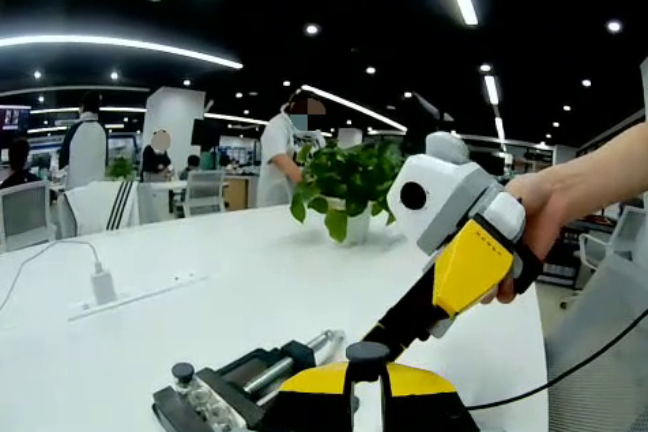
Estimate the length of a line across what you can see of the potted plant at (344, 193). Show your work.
True span ≈ 24.5 cm
Edges: (339, 241), (350, 149)
Span in the image = √((350 - 339)² + (241 - 149)²) = 93 px
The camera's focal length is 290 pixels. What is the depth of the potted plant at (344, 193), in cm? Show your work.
Distance = focal length · true span / span in the image = 290 · 24.5 / 93 = 76.4 cm
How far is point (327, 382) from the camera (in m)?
0.091
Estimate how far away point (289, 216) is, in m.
1.204
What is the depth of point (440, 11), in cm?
233.5
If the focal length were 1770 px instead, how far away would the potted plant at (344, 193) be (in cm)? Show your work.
Distance = focal length · true span / span in the image = 1770 · 24.5 / 93 = 466.3 cm
